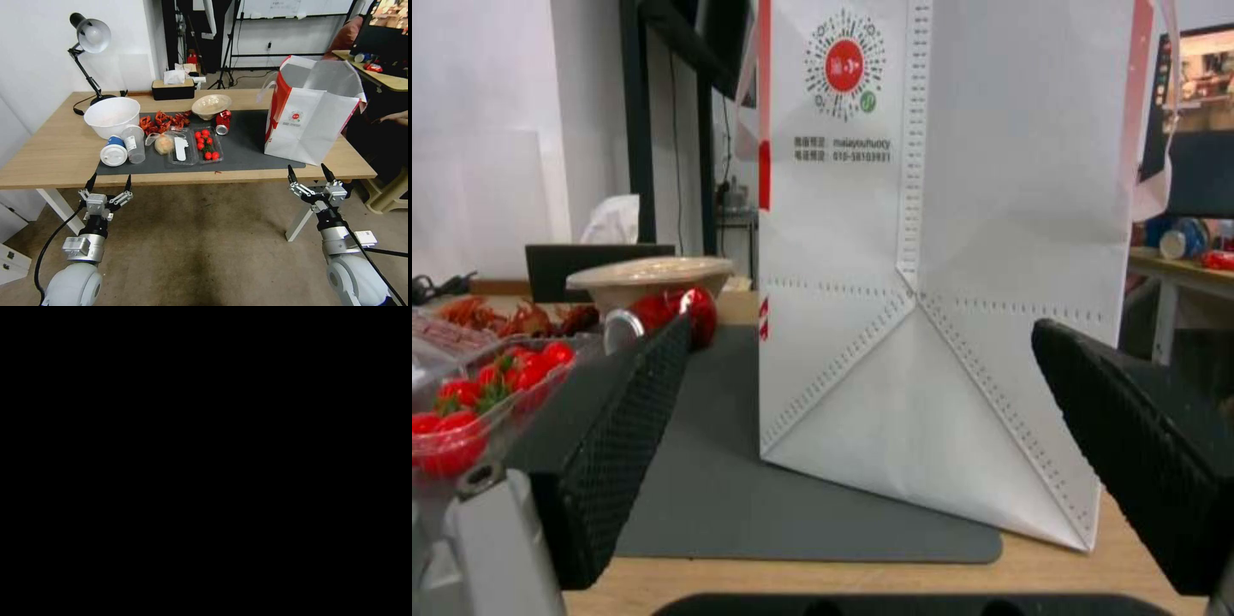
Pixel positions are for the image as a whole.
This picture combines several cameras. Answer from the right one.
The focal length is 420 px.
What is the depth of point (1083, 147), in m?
0.188
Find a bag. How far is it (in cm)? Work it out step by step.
Position in the image: (944, 256)
Edge pixels: (759, 276), (1124, 276)
Span in the image = 1124 - 759 = 365 px
Real span ~ 19.5 cm
Distance from the camera = focal length * real span / span in the image = 420 * 19.5 / 365 = 22.4 cm
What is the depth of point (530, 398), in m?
0.315
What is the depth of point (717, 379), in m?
0.424
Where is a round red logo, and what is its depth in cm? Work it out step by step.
Position in the image: (845, 63)
Edge pixels: (825, 66), (863, 66)
Span in the image = 863 - 825 = 38 px
Real span ~ 2.2 cm
Distance from the camera = focal length * real span / span in the image = 420 * 2.2 / 38 = 24.3 cm
